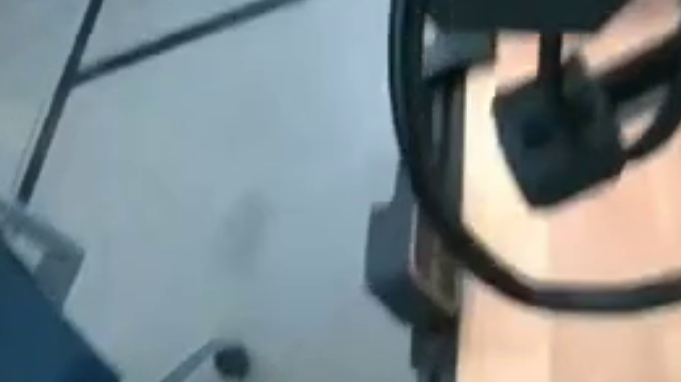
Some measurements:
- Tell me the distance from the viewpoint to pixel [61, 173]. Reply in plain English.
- Pixel [61, 173] has a depth from the camera of 2.38 metres.
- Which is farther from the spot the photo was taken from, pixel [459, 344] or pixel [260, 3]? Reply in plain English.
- Measured from the camera, the farther of pixel [459, 344] and pixel [260, 3] is pixel [260, 3].
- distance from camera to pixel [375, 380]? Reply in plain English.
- Seen from the camera, pixel [375, 380] lies at a depth of 1.42 metres.
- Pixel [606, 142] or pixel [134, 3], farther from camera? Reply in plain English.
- Of pixel [606, 142] and pixel [134, 3], the more remote from the camera is pixel [134, 3].
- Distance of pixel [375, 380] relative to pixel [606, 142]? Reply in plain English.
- From pixel [606, 142] to pixel [375, 380] it is 1.22 metres.
